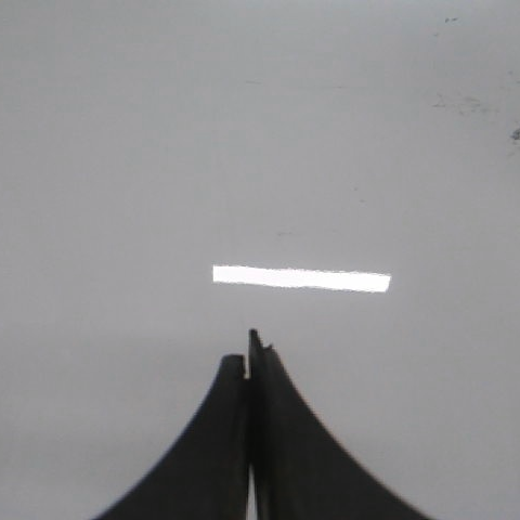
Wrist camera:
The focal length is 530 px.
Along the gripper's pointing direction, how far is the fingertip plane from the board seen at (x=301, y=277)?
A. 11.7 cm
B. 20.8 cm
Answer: B.
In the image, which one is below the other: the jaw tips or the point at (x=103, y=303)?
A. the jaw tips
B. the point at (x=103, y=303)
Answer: A.
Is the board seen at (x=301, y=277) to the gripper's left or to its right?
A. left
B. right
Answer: B.
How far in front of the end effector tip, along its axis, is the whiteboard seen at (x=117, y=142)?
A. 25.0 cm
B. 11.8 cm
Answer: A.
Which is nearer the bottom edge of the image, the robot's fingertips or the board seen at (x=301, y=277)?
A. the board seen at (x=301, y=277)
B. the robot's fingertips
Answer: B.
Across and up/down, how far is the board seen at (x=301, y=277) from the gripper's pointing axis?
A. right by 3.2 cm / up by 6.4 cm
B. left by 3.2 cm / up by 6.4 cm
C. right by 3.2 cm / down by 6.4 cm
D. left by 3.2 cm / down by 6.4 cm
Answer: C.
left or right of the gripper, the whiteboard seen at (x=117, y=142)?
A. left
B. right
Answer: A.
